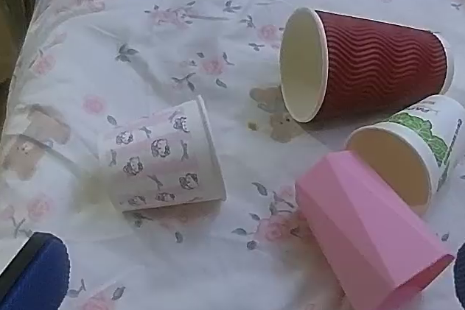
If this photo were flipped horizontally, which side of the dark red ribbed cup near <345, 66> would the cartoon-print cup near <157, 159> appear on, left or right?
right
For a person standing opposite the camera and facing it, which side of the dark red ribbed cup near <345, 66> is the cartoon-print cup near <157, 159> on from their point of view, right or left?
right
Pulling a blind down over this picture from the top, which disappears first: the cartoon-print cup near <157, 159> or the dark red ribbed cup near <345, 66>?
the dark red ribbed cup
